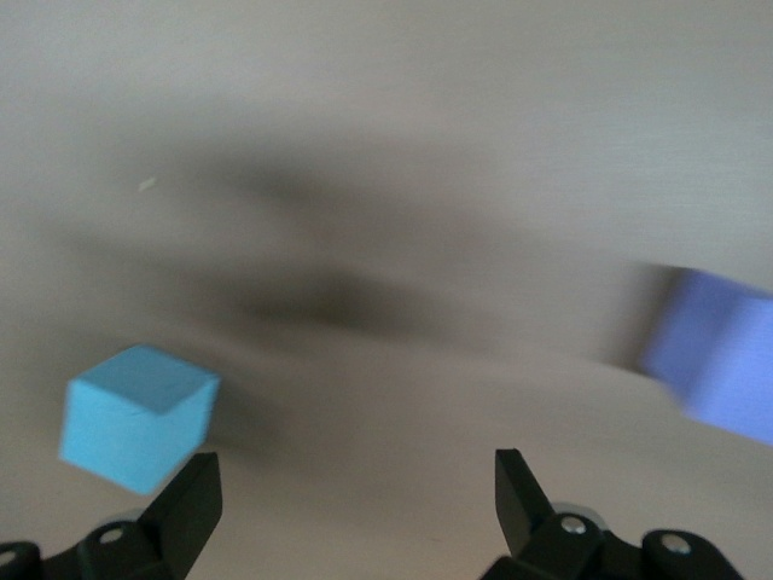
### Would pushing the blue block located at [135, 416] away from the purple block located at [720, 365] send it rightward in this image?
no

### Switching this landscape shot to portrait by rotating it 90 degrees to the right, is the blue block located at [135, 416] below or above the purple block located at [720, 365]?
above

